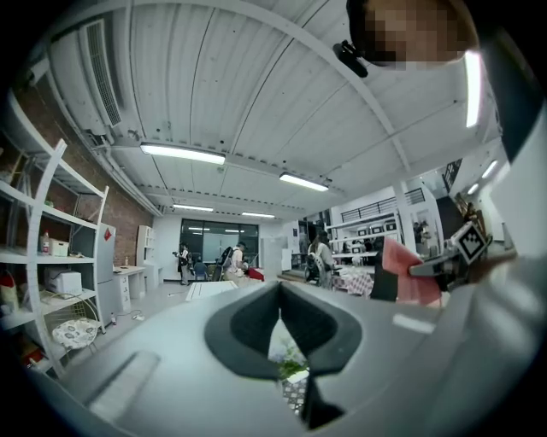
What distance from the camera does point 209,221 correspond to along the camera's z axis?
4.744 m

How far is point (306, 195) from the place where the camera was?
3.905m

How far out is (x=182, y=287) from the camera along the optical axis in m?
3.372

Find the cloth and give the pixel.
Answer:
(411, 279)

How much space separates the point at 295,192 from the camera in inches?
145.68

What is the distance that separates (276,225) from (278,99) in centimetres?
484.5

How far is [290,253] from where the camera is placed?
589.6 cm

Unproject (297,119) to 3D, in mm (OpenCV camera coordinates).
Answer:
(272, -1337, 1468)

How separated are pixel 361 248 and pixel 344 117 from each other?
2.855 meters

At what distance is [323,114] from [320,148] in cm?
68.4

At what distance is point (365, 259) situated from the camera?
3.246m

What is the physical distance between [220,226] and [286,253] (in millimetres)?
3156

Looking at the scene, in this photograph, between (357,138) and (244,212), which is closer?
(357,138)

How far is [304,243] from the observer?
19.635 ft

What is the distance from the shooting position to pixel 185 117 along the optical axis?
121.2 cm

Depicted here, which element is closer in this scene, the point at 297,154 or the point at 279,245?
the point at 297,154

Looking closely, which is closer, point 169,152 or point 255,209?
point 169,152

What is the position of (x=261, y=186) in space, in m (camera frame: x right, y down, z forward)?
(-0.409, -0.834, 3.294)
